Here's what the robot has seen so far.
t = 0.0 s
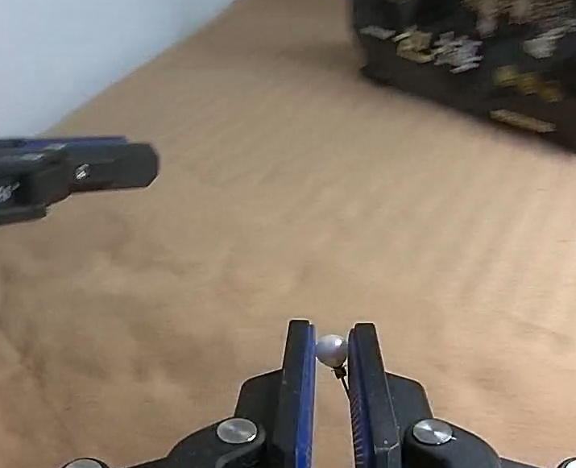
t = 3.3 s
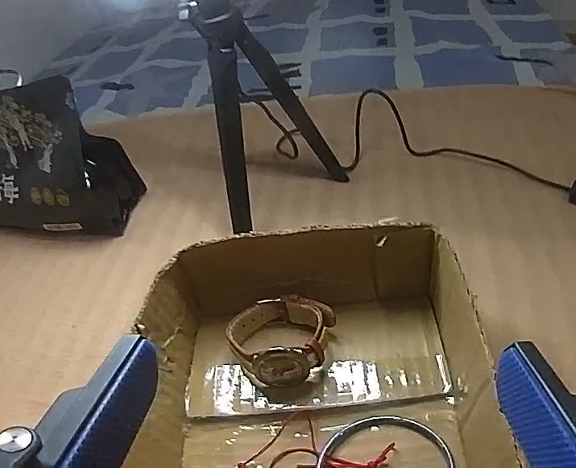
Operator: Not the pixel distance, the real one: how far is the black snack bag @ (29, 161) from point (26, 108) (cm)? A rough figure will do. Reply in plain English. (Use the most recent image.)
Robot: That's roughly 5cm.
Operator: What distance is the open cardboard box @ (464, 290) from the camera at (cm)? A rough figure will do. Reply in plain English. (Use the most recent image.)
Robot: It's about 24cm away.
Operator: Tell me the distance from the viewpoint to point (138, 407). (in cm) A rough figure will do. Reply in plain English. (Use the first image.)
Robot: Depth: 25cm.
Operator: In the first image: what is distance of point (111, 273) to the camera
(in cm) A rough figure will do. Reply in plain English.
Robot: Its depth is about 32cm.
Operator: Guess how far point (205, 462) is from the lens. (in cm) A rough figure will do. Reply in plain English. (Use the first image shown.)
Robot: It's 7cm away.
